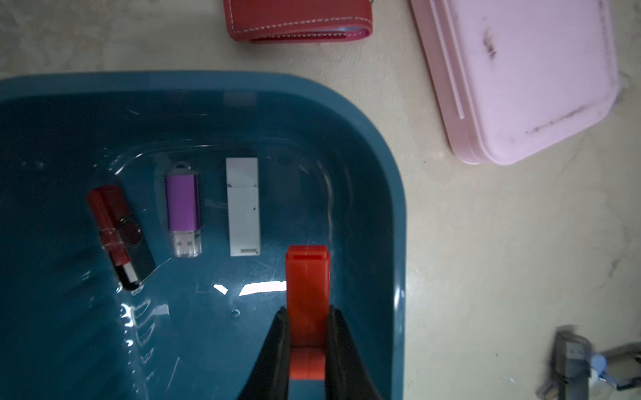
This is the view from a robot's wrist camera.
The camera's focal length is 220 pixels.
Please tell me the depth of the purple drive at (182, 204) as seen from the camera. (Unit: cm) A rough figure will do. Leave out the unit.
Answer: 13
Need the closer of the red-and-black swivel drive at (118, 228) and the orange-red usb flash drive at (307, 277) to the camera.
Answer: orange-red usb flash drive
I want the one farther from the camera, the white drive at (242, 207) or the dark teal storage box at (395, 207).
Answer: white drive
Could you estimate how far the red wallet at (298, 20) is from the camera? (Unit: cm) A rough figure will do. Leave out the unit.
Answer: 11
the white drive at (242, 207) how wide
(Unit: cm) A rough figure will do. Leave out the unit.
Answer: 2
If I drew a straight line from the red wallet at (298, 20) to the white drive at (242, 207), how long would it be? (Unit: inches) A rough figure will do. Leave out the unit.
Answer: 4
